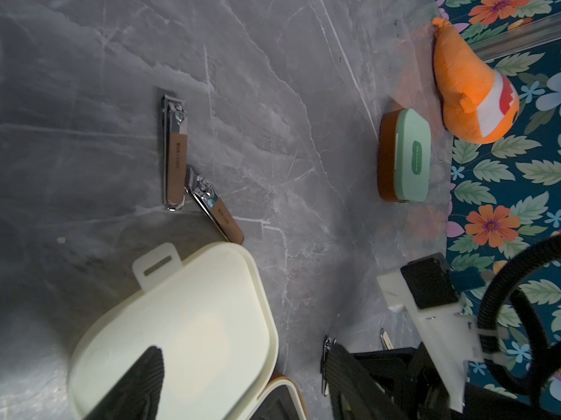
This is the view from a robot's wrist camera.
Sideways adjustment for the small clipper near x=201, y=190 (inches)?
left 1.1 inches
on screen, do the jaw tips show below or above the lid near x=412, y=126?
below
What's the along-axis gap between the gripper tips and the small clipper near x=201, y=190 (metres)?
0.073 metres
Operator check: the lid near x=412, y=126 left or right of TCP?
right
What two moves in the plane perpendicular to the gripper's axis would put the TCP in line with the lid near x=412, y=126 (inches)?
right 8.2 inches and up 1.6 inches
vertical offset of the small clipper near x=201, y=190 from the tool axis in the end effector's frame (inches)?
up 1.4 inches
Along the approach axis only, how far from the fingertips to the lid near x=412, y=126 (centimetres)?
27.0 centimetres
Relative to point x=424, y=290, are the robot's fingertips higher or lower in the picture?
lower
